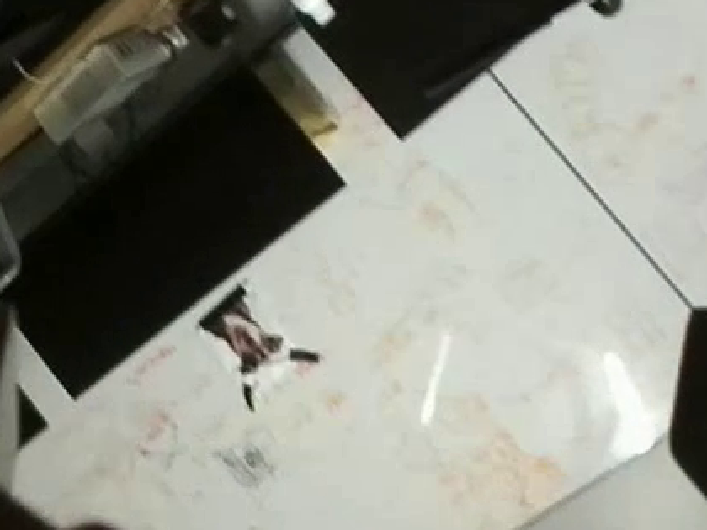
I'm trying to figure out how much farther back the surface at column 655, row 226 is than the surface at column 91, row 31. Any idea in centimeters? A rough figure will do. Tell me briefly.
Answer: Roughly 36 centimetres farther from the camera.
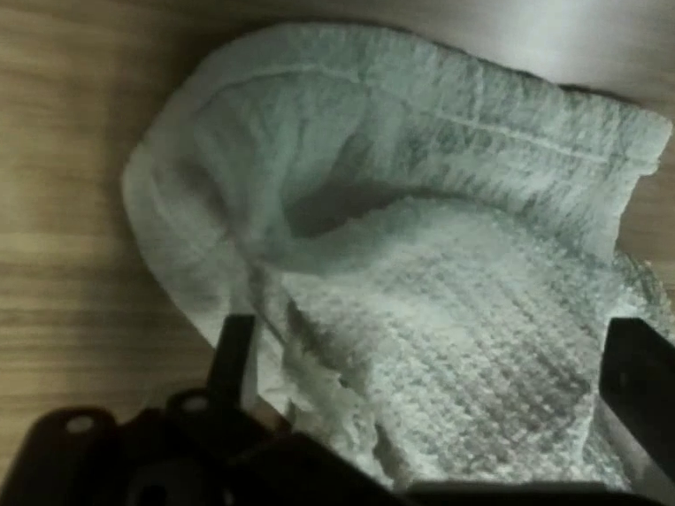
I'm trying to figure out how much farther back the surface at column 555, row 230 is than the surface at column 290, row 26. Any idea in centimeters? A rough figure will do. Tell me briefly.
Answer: Roughly 5 centimetres farther from the camera.
